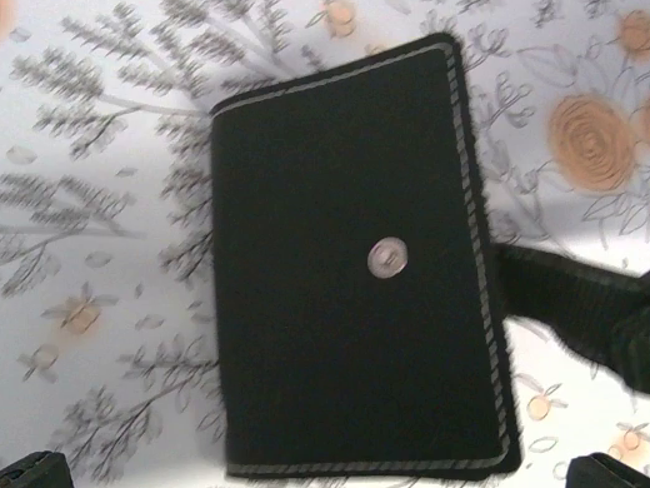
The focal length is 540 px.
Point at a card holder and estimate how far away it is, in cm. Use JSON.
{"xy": [361, 342], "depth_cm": 13.1}
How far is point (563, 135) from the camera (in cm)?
20.3
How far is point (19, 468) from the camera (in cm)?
8.6
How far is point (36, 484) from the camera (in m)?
0.08
